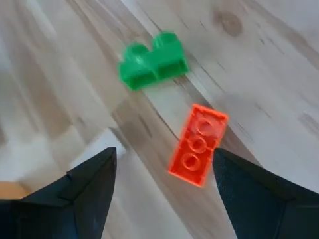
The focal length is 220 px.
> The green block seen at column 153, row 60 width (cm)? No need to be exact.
4
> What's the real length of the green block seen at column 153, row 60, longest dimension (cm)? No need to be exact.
6
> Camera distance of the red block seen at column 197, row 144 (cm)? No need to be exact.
19
